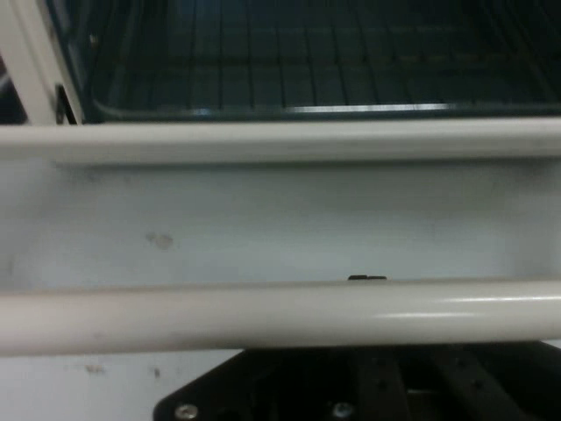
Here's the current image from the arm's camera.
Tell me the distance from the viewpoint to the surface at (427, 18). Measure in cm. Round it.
Somewhere near 53 cm.
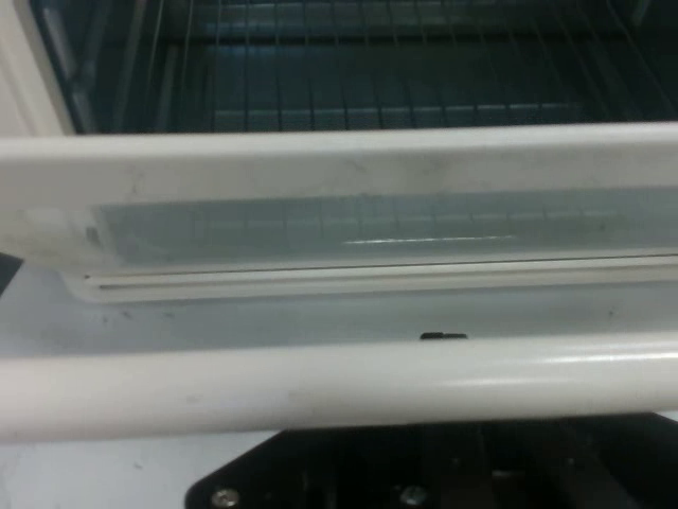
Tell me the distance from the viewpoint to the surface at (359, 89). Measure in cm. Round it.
Somewhere near 52 cm.
